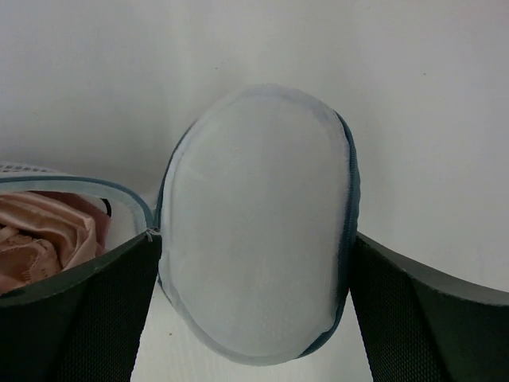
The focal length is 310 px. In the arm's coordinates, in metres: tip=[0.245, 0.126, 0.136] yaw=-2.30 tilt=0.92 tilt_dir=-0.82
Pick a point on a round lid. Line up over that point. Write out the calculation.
Round lid: pixel (254, 223)
Where the gripper would land: (249, 235)
Gap right in the image ≈ 0.001 m
Gap up in the image ≈ 0.006 m
Image right, in the arm's axes = (cos(yaw), sin(yaw)) = (cos(-2.30), sin(-2.30)) = (-0.666, -0.746)
Image up, in the arm's axes = (-sin(yaw), cos(yaw)) = (0.746, -0.666)
Move = gap right · image right + gap up · image up = 0.001 · (-0.666, -0.746) + 0.006 · (0.746, -0.666) = (0.004, -0.005) m
Target = tip + move = (0.245, 0.126) + (0.004, -0.005) = (0.249, 0.121) m
Length of the move = √(0.004² + (-0.005)²) = 0.006 m
Lined up to begin with (within 0.02 m)? 0.006 < 0.02, so yes
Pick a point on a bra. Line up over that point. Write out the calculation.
Bra: pixel (32, 239)
Where the gripper would land: (249, 235)
Gap right in the image ≈ -0.146 m
Gap up in the image ≈ -0.008 m
Image right, in the arm's axes = (cos(yaw), sin(yaw)) = (cos(-2.30), sin(-2.30)) = (-0.666, -0.746)
Image up, in the arm's axes = (-sin(yaw), cos(yaw)) = (0.746, -0.666)
Move = gap right · image right + gap up · image up = -0.146 · (-0.666, -0.746) + (-0.008) · (0.746, -0.666) = (0.091, 0.114) m
Target = tip + move = (0.245, 0.126) + (0.091, 0.114) = (0.336, 0.240) m
Length of the move = √(0.091² + 0.114²) = 0.146 m
Lined up to begin with (within 0.02 m)? 0.146 ≥ 0.02, so no
